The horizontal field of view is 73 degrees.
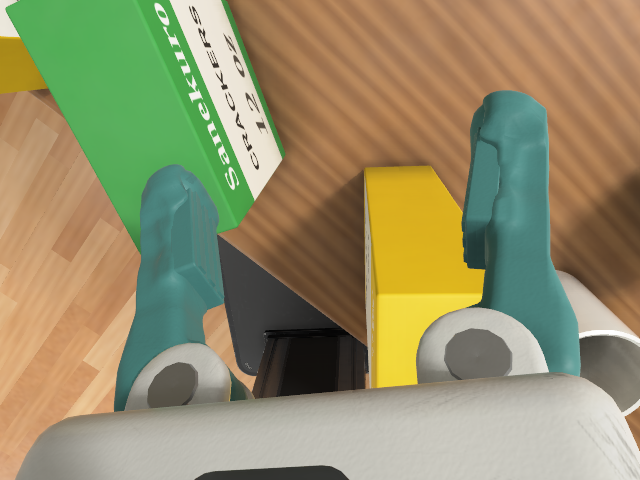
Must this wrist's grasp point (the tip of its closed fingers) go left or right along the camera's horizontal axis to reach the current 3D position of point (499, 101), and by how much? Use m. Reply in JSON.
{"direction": "right", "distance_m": 0.037}

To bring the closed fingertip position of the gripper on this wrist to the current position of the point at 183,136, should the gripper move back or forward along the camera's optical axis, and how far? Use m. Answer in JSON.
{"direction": "forward", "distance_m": 0.057}

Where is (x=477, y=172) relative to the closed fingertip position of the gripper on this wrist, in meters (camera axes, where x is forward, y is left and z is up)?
(-0.030, -0.030, -0.008)

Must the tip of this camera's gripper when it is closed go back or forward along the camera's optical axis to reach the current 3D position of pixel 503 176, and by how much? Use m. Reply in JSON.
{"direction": "back", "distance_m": 0.033}

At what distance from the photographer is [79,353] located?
4.557 ft

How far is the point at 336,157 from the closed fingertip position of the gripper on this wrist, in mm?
211

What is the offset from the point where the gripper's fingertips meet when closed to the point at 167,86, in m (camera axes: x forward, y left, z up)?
(0.050, 0.063, 0.039)

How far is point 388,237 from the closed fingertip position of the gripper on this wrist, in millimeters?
89

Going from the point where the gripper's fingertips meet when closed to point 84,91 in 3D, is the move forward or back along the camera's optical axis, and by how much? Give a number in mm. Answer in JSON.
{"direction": "forward", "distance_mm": 53}

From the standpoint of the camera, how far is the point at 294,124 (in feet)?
1.052

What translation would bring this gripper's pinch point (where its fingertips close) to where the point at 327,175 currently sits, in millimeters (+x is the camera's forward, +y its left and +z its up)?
(213, -2, 28)

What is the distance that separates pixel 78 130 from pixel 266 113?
0.483 ft

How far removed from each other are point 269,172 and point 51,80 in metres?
0.124

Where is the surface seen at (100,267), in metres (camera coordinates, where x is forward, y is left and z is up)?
(1.257, 0.634, -0.079)

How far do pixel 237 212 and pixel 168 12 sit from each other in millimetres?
90

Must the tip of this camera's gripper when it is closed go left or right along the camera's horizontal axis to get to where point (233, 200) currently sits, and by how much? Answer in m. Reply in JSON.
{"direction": "left", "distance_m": 0.042}

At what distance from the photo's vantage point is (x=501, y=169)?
0.090 metres

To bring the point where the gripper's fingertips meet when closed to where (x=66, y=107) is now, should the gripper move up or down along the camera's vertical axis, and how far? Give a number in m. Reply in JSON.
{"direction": "up", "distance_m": 0.032}

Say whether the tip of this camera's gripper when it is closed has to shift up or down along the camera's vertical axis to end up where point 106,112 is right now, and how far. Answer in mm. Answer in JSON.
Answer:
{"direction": "up", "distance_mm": 30}

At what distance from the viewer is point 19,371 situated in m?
1.437
